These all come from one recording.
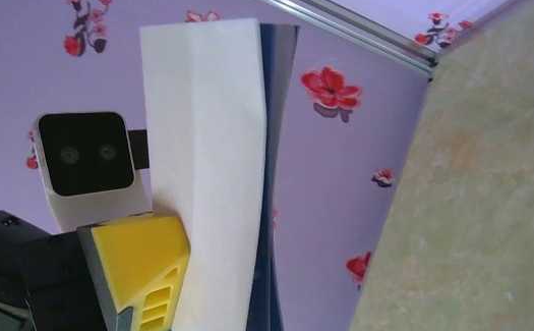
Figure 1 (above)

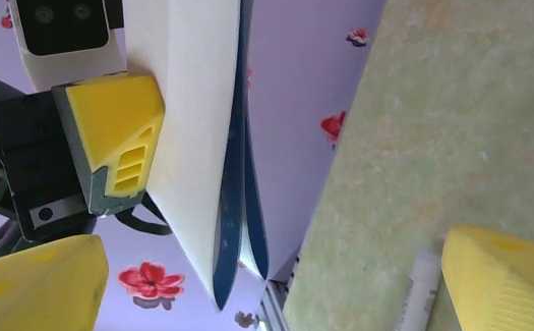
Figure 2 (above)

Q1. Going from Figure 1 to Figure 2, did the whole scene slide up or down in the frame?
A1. up

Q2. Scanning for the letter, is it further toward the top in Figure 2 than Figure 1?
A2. yes

